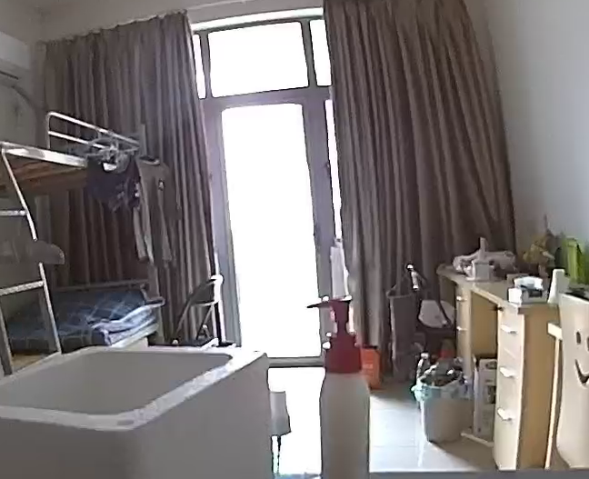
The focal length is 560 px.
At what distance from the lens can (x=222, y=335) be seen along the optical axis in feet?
13.25

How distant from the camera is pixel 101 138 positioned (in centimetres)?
319.0

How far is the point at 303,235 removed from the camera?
4.06m

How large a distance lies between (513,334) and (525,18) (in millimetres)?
2037

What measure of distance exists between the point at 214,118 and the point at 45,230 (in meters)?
1.53

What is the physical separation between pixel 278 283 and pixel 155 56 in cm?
193.9

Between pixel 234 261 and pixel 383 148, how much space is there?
134.8cm

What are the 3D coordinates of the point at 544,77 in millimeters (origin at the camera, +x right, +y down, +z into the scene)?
(1364, -962, 2788)

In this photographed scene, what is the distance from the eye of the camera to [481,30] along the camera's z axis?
12.243 ft

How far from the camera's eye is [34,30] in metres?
4.01

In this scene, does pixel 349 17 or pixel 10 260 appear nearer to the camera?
pixel 10 260

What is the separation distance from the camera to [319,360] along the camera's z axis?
156.38 inches

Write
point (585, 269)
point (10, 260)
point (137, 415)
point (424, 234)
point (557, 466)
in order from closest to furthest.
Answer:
point (137, 415) < point (557, 466) < point (10, 260) < point (585, 269) < point (424, 234)

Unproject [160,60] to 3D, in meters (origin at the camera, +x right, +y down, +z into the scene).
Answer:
(-0.939, -1.380, 3.957)

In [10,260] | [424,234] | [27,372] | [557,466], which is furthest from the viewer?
[424,234]

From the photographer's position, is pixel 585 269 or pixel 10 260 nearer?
pixel 10 260

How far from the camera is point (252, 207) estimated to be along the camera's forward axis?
4092mm

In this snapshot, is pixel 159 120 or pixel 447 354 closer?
pixel 447 354

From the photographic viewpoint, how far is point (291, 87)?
407.2cm

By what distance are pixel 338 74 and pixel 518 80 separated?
1234mm

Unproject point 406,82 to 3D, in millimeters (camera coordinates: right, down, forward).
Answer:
(793, -1135, 3792)

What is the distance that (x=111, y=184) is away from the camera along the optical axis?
3022 mm

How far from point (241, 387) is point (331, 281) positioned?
3.69 m
